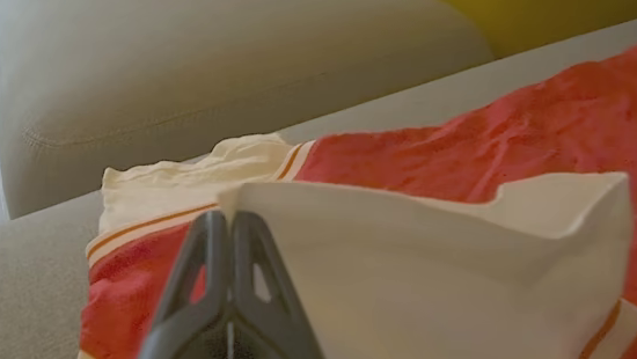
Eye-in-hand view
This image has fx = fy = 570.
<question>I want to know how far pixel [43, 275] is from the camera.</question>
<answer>29.2cm</answer>
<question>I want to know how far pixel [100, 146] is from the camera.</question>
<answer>51.1cm</answer>
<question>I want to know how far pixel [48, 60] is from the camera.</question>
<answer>61.5cm</answer>
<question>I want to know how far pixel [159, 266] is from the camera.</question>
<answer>26.7cm</answer>
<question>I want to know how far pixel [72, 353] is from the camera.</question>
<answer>24.5cm</answer>
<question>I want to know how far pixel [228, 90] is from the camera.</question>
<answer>56.2cm</answer>
